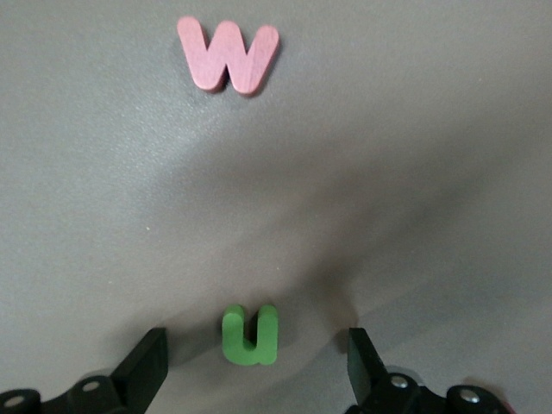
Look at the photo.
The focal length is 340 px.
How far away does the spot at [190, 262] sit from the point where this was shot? 14.0cm.
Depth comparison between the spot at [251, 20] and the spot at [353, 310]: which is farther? The spot at [353, 310].
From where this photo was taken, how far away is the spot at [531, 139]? 13.5cm.
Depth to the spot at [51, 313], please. 14.1cm.
